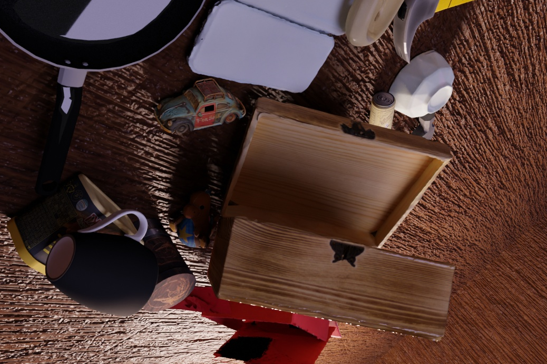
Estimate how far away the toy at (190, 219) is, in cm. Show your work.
Edges: (197, 191), (196, 248)
Physical size ≈ 8.6 cm
Size in pixels = √((197 - 196)² + (248 - 191)²) = 57 px
Focal length ≈ 480 px
Depth = focal length × physical size / size in pixels = 480 × 8.6 / 57 = 72.4 cm
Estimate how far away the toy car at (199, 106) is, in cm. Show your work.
Edges: (157, 120), (240, 101)
Physical size ≈ 10.1 cm
Size in pixels = √((240 - 157)² + (120 - 101)²) = 85 px
Depth = focal length × physical size / size in pixels = 480 × 10.1 / 85 = 57.0 cm
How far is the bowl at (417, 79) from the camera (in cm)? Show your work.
Edges: (395, 110), (447, 62)
Physical size ≈ 11.9 cm
Size in pixels = √((447 - 395)² + (110 - 62)²) = 71 px
Depth = focal length × physical size / size in pixels = 480 × 11.9 / 71 = 80.5 cm
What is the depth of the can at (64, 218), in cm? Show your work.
Edges: (17, 252), (119, 207)
Physical size ≈ 13.8 cm
Size in pixels = √((119 - 17)² + (252 - 207)²) = 111 px
Depth = focal length × physical size / size in pixels = 480 × 13.8 / 111 = 59.7 cm
